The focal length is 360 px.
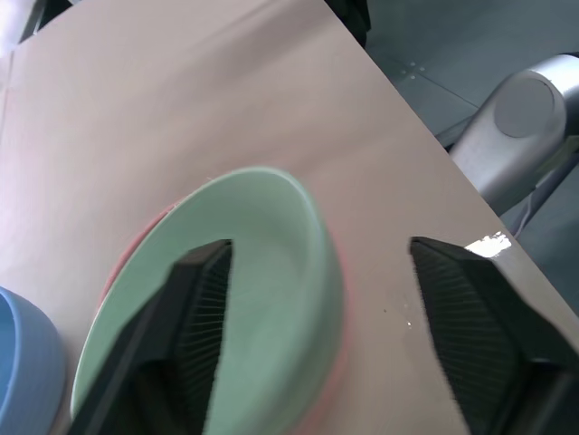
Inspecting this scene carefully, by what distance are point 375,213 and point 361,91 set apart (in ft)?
0.315

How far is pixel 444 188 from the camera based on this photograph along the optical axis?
196 mm

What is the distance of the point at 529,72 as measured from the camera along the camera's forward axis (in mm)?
319

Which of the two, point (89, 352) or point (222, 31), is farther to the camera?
point (222, 31)

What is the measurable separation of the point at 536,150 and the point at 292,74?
23.5cm

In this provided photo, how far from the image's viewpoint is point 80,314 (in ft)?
0.854

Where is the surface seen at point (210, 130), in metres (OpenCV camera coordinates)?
(-0.065, -0.072, 0.292)

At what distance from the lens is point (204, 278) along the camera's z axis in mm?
77

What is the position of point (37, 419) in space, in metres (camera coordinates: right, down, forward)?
(-0.151, 0.120, 0.210)

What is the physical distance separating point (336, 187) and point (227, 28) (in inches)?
8.75

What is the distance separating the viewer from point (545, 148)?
0.323m

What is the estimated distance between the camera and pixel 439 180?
19.9cm

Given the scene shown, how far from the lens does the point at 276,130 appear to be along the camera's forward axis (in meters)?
0.264

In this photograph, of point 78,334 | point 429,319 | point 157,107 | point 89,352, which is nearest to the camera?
point 429,319

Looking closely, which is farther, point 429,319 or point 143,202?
point 143,202

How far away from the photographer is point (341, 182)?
0.222m

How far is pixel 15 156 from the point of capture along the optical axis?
397 mm

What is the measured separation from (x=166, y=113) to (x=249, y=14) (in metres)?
0.124

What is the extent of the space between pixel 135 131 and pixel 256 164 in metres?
0.146

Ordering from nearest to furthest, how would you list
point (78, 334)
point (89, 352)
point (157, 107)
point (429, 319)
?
point (429, 319)
point (89, 352)
point (78, 334)
point (157, 107)

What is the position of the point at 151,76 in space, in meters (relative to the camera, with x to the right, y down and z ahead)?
(-0.140, -0.144, 0.358)

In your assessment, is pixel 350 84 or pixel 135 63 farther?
pixel 135 63

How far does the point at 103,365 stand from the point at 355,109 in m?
0.220
